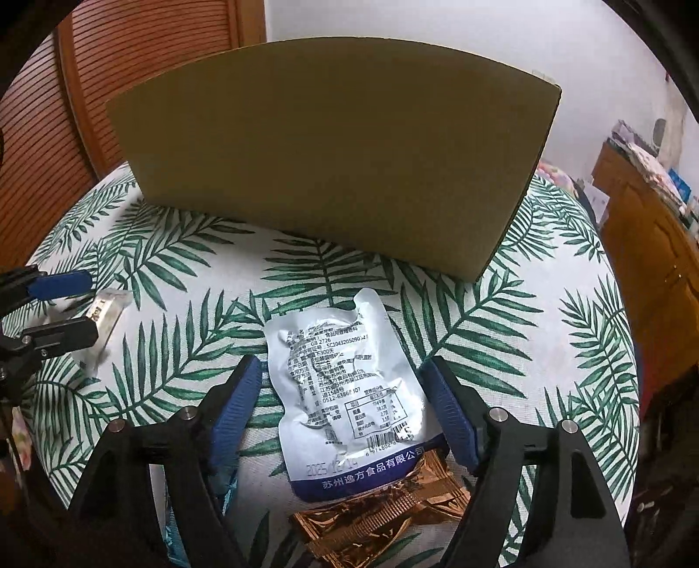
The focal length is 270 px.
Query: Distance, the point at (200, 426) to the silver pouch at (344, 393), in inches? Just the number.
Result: 2.2
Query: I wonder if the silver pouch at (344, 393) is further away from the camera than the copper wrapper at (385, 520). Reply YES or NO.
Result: YES
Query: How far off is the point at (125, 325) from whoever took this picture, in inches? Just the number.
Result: 5.2
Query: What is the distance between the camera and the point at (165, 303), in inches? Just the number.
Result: 5.7
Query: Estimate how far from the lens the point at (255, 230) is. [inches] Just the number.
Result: 7.2
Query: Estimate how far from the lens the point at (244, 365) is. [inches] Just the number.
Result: 4.0
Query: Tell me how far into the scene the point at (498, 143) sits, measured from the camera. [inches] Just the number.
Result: 3.3
